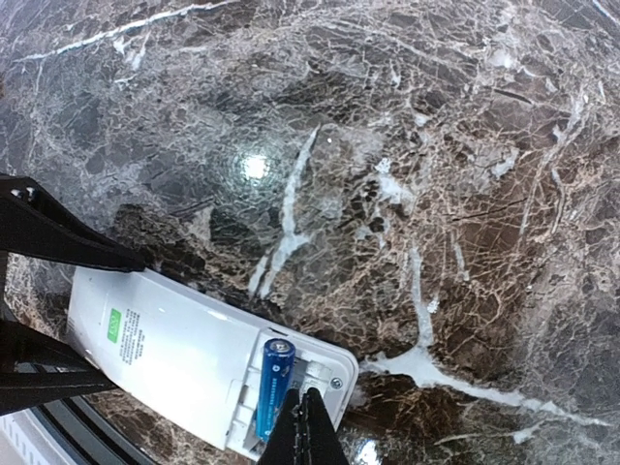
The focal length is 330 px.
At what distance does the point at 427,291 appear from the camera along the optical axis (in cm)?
11.3

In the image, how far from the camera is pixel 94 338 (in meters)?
0.127

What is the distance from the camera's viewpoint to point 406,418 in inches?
4.28

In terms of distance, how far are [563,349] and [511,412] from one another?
3.2 centimetres

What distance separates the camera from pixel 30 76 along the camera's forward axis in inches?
8.00

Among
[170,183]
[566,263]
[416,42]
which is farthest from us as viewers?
[170,183]

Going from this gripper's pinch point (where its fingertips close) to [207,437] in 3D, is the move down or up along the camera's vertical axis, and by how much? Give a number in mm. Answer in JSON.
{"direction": "down", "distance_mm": 28}

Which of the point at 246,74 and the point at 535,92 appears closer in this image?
the point at 535,92

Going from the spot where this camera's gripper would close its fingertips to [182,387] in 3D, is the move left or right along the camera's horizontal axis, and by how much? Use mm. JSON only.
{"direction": "left", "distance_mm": 46}

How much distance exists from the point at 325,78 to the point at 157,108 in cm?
8.7

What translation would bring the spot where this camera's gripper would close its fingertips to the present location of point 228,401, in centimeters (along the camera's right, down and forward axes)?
(-2.7, 0.9, 1.5)

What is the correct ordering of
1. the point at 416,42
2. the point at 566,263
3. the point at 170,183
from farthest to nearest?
1. the point at 170,183
2. the point at 416,42
3. the point at 566,263

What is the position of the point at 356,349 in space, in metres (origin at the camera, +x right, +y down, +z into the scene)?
(0.020, 0.043, 0.117)

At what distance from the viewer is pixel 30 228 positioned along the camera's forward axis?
3.59 inches

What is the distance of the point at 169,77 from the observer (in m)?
0.154

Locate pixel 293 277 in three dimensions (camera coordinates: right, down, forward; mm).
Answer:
(-3, 17, 126)

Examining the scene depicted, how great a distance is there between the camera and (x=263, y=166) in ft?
0.439

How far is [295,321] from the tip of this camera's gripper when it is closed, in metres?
0.035

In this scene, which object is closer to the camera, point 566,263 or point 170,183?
point 566,263

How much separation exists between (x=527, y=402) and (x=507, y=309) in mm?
40

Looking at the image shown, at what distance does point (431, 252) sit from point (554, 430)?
0.314ft

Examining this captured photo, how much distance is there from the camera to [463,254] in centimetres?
11.1

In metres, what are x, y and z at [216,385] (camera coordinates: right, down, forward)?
(-0.031, 0.055, 0.110)

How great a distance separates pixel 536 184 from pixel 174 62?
182mm

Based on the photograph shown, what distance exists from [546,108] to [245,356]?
0.155 m

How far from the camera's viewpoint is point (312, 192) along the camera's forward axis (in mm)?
127

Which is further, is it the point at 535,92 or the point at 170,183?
the point at 170,183
